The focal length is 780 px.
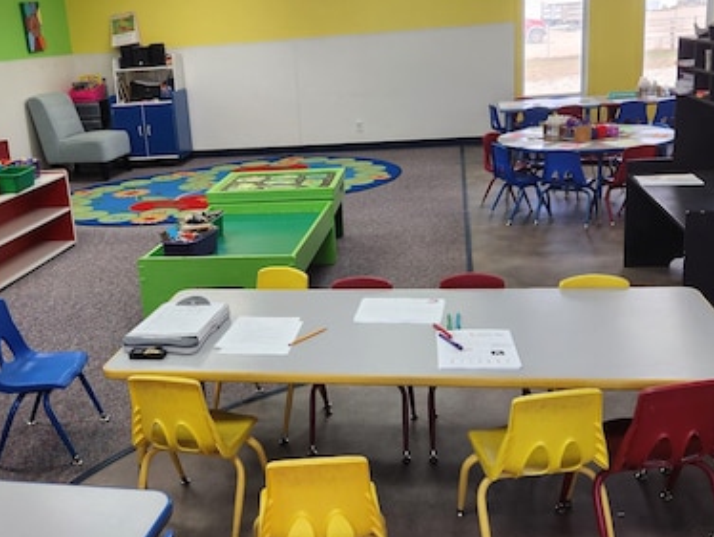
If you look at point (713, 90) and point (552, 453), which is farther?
point (713, 90)

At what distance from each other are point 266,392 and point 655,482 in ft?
6.27

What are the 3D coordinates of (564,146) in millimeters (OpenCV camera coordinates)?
(1811, -1084, 7019)

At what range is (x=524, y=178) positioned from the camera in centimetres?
722

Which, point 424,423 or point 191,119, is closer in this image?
point 424,423

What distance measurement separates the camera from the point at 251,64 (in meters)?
11.6

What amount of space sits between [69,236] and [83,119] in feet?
15.4

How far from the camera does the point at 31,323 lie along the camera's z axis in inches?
206

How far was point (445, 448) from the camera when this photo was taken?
11.7 feet

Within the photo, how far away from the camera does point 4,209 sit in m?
6.83

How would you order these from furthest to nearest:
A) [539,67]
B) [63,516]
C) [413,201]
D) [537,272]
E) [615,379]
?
[539,67] → [413,201] → [537,272] → [615,379] → [63,516]

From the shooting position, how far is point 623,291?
131 inches

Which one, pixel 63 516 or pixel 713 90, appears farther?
pixel 713 90

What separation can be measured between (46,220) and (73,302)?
1449 millimetres

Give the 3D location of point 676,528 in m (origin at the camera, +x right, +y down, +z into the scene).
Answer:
(1.16, 0.95, 3.00)

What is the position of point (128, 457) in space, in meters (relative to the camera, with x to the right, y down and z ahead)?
(-1.05, 0.87, 3.53)

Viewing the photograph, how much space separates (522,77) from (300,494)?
33.2 ft

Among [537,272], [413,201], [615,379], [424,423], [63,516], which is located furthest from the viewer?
[413,201]

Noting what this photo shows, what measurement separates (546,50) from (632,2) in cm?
125

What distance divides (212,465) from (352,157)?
26.8 ft

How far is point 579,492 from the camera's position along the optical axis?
3.22 metres

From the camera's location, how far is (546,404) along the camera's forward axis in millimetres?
2537

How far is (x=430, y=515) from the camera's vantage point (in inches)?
121
